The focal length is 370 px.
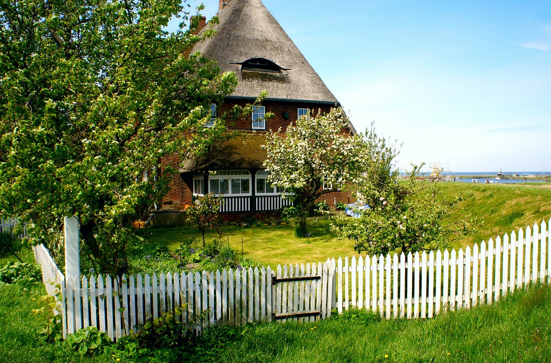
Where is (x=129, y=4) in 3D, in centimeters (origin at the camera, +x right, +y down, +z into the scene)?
(-477, -579, 1221)

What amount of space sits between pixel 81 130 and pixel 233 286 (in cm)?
378

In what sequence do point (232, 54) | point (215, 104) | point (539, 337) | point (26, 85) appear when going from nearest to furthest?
point (539, 337) < point (26, 85) < point (215, 104) < point (232, 54)

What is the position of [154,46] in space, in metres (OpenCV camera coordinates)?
(-3.38, -3.76, 10.43)

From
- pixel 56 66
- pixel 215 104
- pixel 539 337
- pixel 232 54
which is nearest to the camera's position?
pixel 539 337

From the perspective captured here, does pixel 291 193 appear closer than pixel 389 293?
No

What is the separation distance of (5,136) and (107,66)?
7.20 m

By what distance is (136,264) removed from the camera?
887cm

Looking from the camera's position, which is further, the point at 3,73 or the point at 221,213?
the point at 221,213

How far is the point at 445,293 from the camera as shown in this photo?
6.38 meters

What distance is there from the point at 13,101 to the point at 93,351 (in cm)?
370

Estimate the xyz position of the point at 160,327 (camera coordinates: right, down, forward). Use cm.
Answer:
(-158, 201, 512)

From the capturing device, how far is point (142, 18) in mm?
9760

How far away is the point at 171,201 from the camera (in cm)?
2097

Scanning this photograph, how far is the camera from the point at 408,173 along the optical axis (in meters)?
8.21

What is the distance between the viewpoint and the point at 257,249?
41.9ft

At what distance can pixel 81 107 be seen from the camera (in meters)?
6.38

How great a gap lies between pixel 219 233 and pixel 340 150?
615 centimetres

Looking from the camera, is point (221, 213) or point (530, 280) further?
point (221, 213)

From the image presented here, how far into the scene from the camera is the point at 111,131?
5.21m

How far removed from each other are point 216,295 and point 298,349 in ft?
4.83

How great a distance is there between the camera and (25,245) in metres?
10.8

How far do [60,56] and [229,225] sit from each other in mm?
10774
